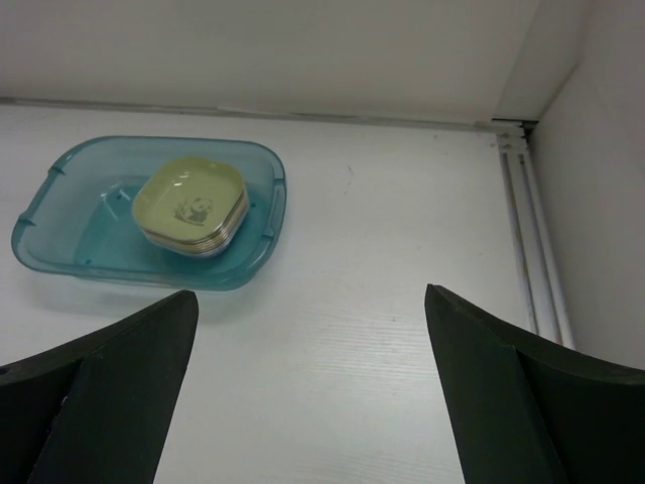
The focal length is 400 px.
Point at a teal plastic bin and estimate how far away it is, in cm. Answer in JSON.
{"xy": [77, 235], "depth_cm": 63.1}
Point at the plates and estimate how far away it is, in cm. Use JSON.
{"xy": [192, 209], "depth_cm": 59.8}
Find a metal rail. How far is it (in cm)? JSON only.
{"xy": [523, 253], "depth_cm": 60.2}
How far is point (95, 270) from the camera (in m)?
0.519
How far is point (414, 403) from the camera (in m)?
0.484
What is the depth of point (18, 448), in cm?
6.4
